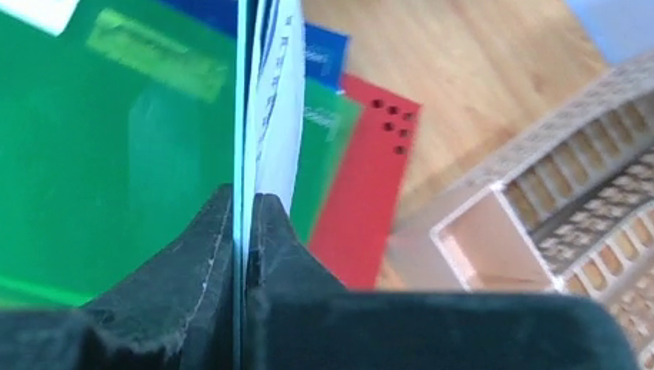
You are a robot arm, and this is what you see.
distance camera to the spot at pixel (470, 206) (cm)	48.1
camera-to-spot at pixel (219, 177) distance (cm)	43.6
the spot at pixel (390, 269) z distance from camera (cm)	51.0
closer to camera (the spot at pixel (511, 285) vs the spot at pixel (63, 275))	spot at pixel (63, 275)
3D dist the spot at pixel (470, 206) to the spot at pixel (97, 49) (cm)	29.8
